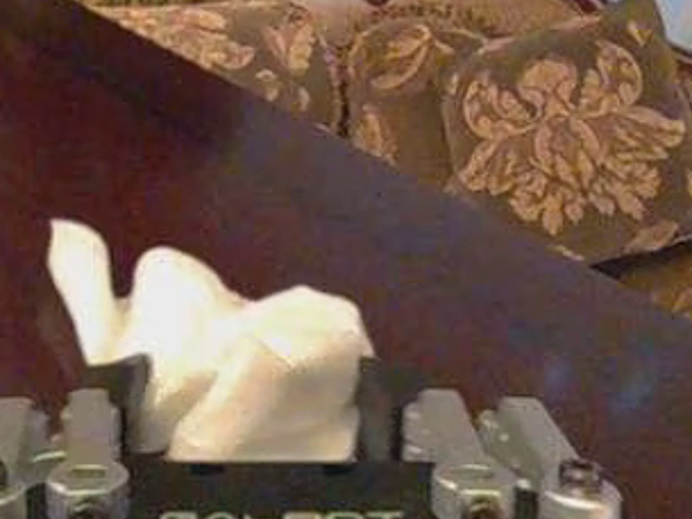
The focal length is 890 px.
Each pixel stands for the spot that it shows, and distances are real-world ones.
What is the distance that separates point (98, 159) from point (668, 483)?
22.3cm

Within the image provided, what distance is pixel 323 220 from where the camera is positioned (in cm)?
34.8

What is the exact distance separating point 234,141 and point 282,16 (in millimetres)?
1177

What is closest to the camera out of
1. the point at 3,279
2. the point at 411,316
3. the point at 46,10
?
the point at 3,279

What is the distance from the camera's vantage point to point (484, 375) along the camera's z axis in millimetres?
284

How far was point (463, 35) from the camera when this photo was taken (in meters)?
1.437

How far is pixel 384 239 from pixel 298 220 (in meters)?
0.034

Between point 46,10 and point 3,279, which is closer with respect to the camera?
point 3,279

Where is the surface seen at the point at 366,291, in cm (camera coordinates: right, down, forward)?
(0.6, 1.0, 30.9)

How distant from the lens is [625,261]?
132.0 centimetres

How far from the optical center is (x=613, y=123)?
1259 mm

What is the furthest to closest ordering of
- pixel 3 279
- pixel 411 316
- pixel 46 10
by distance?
pixel 46 10 > pixel 411 316 > pixel 3 279

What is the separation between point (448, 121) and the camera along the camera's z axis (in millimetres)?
1355

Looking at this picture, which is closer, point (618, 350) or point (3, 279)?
point (3, 279)

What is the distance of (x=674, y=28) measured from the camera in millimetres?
2143

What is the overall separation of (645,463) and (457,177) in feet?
3.547

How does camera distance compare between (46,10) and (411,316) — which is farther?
(46,10)

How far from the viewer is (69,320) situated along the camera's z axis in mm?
244

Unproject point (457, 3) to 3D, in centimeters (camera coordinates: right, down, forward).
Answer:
(20.4, -48.1, 167.0)

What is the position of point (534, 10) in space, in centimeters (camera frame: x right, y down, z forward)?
(32.8, -44.4, 160.1)

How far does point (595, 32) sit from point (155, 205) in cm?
113.0

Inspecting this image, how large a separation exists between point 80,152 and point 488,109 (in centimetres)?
104.0

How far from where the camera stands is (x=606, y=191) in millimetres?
1241
